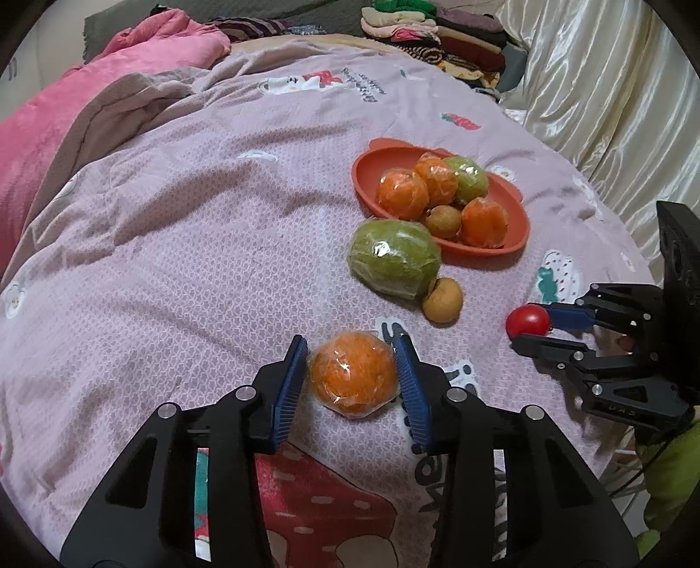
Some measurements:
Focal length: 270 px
Pick the farther one: the wrapped orange located at 353,375 or the wrapped green fruit located at 393,258.
1) the wrapped orange 2) the wrapped green fruit
Answer:
2)
Work out which of the orange plate located at 365,184 and the red tomato located at 527,320 is closer to the camera.
1) the red tomato 2) the orange plate
Answer:
1)
How far back from the lens is the small brown fruit located at 442,299?
1) 0.094 m 2) 0.228 m 3) 0.061 m 4) 0.147 m
Answer:
4)
Determine the distance from the orange plate located at 365,184 to the wrapped orange located at 353,375.
1) 0.081 m 2) 0.044 m 3) 0.151 m
Answer:
3)
which one is more distant the pink patterned blanket located at 197,244 or the spot at pixel 186,339
1) the spot at pixel 186,339 2) the pink patterned blanket located at 197,244
Answer:
2)
The spot at pixel 268,143 or the spot at pixel 200,474: which one is nearer the camera?
1) the spot at pixel 200,474 2) the spot at pixel 268,143
Answer:
1)
Let me know the depth of the spot at pixel 386,510.
1) 0.018 m 2) 0.082 m 3) 0.030 m 4) 0.049 m
Answer:
2)
Which one is deeper in the image, the spot at pixel 156,206 or the spot at pixel 190,105?
1) the spot at pixel 190,105 2) the spot at pixel 156,206
Answer:
1)
